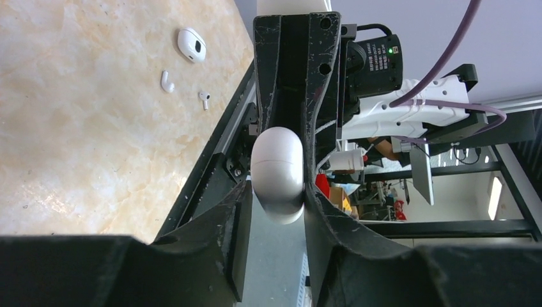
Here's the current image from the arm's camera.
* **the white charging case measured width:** 52mm.
